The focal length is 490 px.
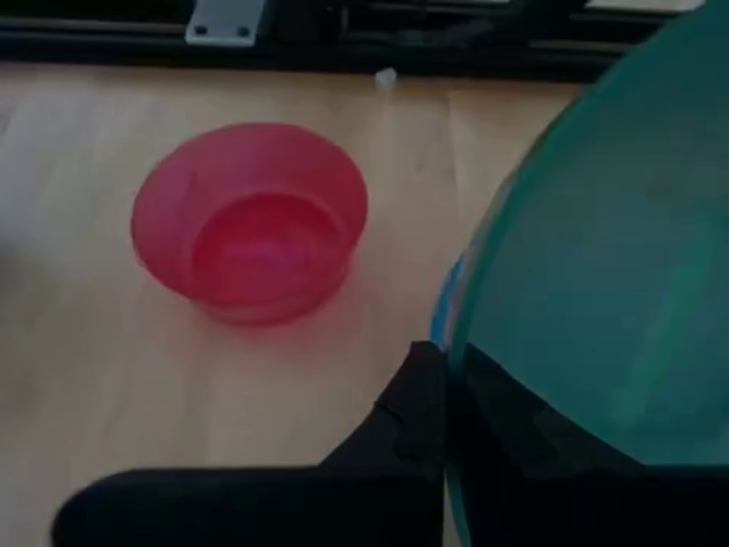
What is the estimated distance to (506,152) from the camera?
0.33m

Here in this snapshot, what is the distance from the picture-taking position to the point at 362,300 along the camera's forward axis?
0.28 m

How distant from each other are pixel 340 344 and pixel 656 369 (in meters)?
0.16

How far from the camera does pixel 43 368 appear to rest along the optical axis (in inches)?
10.35

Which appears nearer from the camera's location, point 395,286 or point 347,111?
point 395,286

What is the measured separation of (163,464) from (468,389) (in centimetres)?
20.3

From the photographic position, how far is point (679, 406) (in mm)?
132

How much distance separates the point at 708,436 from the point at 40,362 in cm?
29.6

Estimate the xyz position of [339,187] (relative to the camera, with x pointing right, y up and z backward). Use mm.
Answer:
(-14, 51, -296)

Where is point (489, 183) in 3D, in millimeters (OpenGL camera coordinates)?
(83, 60, -320)

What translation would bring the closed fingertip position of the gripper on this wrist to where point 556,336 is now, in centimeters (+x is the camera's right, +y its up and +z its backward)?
(2.9, 0.4, -1.1)

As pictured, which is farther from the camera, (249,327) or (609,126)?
(249,327)

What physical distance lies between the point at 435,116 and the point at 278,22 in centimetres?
13.3

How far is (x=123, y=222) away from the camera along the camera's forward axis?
31.0cm

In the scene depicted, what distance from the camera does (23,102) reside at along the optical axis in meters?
0.37

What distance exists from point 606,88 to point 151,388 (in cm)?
24.2

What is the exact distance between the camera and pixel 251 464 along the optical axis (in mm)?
235

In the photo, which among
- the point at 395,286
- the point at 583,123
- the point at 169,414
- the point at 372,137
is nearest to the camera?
the point at 583,123

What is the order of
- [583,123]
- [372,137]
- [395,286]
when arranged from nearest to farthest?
[583,123], [395,286], [372,137]

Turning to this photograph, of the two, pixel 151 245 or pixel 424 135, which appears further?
pixel 424 135

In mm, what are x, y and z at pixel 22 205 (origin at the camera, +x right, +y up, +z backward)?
(-209, 41, -318)

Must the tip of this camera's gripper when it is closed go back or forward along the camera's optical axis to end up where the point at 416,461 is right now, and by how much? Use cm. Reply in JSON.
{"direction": "back", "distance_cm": 5.0}

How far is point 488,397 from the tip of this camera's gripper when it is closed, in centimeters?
3.2

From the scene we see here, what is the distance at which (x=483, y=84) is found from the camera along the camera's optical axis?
371 millimetres

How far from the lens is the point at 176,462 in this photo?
0.775 feet

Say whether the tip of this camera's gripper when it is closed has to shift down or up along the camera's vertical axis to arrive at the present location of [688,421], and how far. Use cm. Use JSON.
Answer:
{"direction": "down", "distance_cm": 2.2}

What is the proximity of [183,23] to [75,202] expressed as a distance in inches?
7.09
